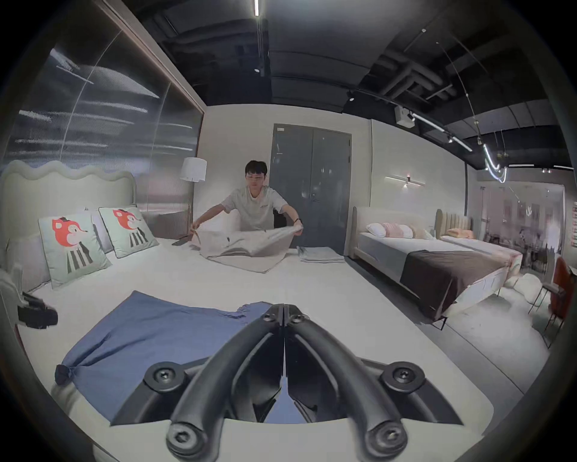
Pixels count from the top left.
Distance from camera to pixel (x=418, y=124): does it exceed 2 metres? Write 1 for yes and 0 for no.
1
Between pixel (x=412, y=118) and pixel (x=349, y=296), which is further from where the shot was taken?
pixel (x=412, y=118)
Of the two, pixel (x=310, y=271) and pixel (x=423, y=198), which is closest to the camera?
pixel (x=310, y=271)
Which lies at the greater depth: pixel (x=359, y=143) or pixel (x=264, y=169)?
pixel (x=359, y=143)
